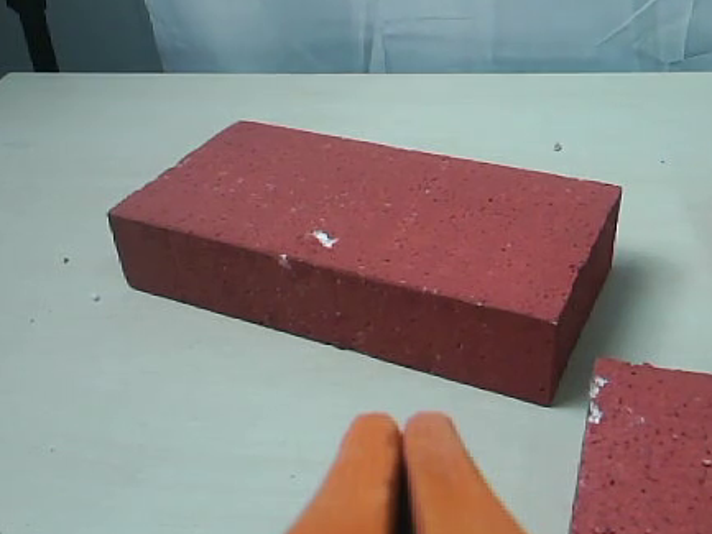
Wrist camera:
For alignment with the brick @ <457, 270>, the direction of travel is right.
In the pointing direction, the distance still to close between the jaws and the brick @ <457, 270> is 237 millimeters.
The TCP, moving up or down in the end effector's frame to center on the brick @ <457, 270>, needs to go 59 millimeters down.
